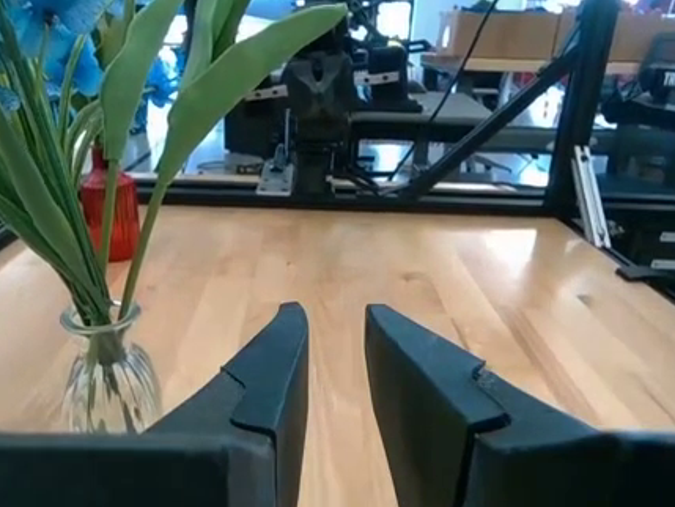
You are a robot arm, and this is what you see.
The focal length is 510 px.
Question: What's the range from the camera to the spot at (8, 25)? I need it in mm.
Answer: 145 mm from the camera.

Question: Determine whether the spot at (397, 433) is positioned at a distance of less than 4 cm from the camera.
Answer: No.

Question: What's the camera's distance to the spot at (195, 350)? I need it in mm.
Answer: Roughly 399 mm from the viewpoint.

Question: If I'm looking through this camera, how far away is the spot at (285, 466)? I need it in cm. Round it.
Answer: About 7 cm from the camera.

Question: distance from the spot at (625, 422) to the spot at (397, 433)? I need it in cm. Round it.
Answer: I'd say 35 cm.

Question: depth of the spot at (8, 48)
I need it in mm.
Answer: The spot at (8, 48) sits about 148 mm away.

